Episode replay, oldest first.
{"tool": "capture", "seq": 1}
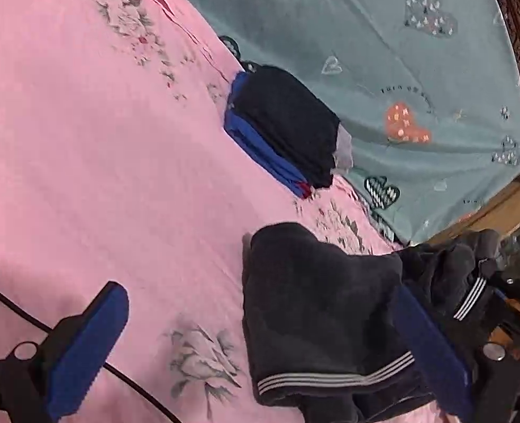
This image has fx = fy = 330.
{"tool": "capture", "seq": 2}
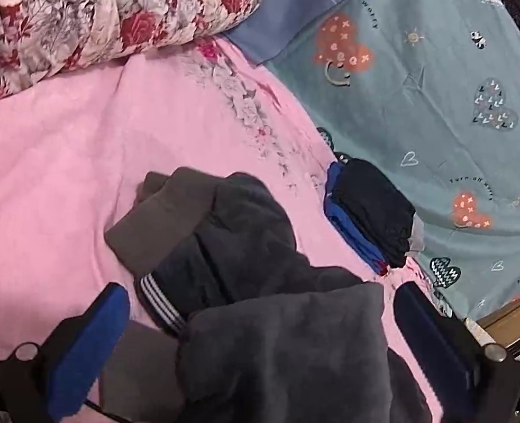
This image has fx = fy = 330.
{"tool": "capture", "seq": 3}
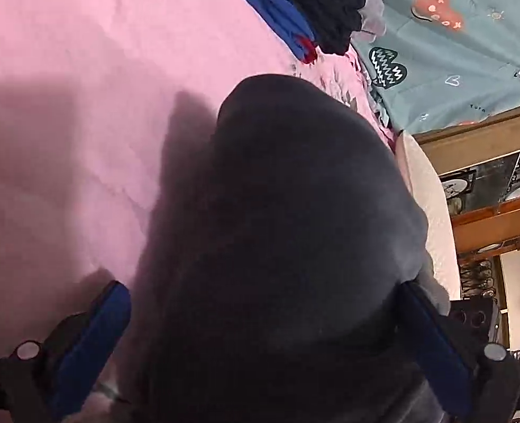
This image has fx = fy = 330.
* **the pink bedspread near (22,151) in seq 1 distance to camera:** 0.186 metres.
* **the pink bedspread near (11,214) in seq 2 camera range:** 0.160 metres.
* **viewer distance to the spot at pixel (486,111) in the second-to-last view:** 0.668 metres.
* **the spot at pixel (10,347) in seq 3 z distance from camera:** 0.076 metres.
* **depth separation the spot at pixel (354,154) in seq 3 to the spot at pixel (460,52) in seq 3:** 0.498 metres.
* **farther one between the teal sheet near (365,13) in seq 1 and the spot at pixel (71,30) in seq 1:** The teal sheet near (365,13) in seq 1.
